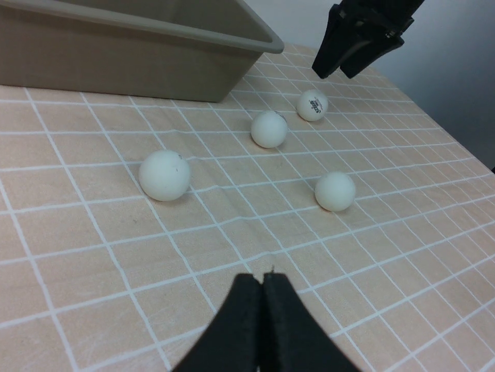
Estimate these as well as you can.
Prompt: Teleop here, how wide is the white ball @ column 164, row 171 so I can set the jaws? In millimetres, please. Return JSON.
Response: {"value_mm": 37}

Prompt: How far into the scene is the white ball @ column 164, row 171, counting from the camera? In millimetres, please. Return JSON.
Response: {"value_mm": 338}

